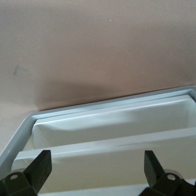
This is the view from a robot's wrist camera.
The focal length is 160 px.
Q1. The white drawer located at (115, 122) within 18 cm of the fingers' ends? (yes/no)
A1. yes

